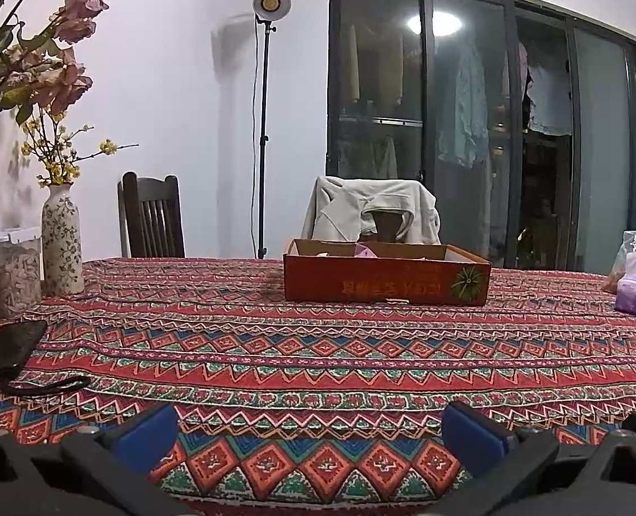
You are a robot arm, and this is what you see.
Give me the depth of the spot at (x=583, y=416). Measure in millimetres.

Depth: 272 mm.

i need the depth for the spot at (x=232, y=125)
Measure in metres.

Roughly 2.134 m from the viewpoint.

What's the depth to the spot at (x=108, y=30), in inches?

34.7 in or so.

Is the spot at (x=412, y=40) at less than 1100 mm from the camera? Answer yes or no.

No

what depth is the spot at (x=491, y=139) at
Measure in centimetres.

268.8 cm or so.

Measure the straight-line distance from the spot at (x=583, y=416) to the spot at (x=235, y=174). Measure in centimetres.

approx 209.7 cm

